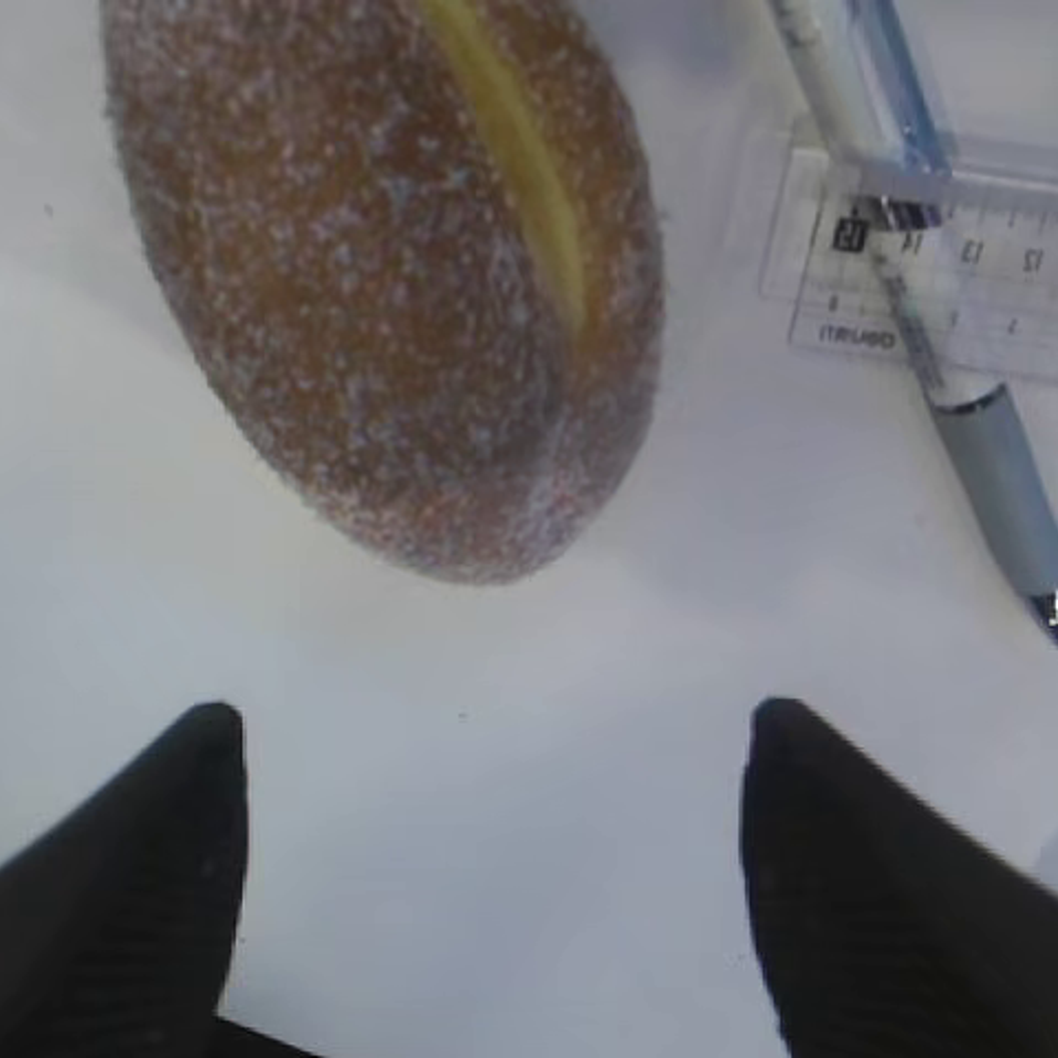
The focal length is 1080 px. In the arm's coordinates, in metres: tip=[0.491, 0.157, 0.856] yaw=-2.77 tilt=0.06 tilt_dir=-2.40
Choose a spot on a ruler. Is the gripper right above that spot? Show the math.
Ruler: at (1041, 281)
Going straight down, the gripper lands at: (477, 608)
Error right in the picture ~ 0.093 m
Error up in the picture ~ 0.043 m
Picture right, in the arm's axes = (cos(yaw), sin(yaw)) = (cos(-2.77), sin(-2.77)) = (-0.932, -0.363)
Picture up, in the arm's axes = (-sin(yaw), cos(yaw)) = (0.363, -0.932)
Move = error right * picture right + error up * picture up = 0.093 * (-0.932, -0.363) + 0.043 * (0.363, -0.932) = (-0.071, -0.074) m
New position = tip + move = (0.491, 0.157) + (-0.071, -0.074) = (0.420, 0.083) m
Distance to move = sqrt((-0.071)**2 + (-0.074)**2) = 0.103 m
Lined up (within 0.02 m)? 0.103 >= 0.02, so no
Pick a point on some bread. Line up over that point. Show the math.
Bread: at (395, 210)
Going straight down, the gripper lands at: (477, 608)
Error right in the picture ~ -0.011 m
Error up in the picture ~ 0.059 m
Picture right, in the arm's axes = (cos(yaw), sin(yaw)) = (cos(-2.77), sin(-2.77)) = (-0.932, -0.363)
Picture up, in the arm's axes = (-sin(yaw), cos(yaw)) = (0.363, -0.932)
Move = error right * picture right + error up * picture up = -0.011 * (-0.932, -0.363) + 0.059 * (0.363, -0.932) = (0.032, -0.051) m
New position = tip + move = (0.491, 0.157) + (0.032, -0.051) = (0.523, 0.106) m
Distance to move = sqrt(0.032**2 + (-0.051)**2) = 0.060 m
Already lined up (within 0.02 m)? 0.060 >= 0.02, so no
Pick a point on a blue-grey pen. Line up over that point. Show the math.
Blue-grey pen: at (845, 45)
Going straight down, the gripper lands at: (477, 608)
Error right in the picture ~ 0.058 m
Error up in the picture ~ 0.079 m
Picture right, in the arm's axes = (cos(yaw), sin(yaw)) = (cos(-2.77), sin(-2.77)) = (-0.932, -0.363)
Picture up, in the arm's axes = (-sin(yaw), cos(yaw)) = (0.363, -0.932)
Move = error right * picture right + error up * picture up = 0.058 * (-0.932, -0.363) + 0.079 * (0.363, -0.932) = (-0.025, -0.095) m
New position = tip + move = (0.491, 0.157) + (-0.025, -0.095) = (0.466, 0.062) m
Distance to move = sqrt((-0.025)**2 + (-0.095)**2) = 0.098 m
Already lined up (within 0.02 m)? 0.098 >= 0.02, so no
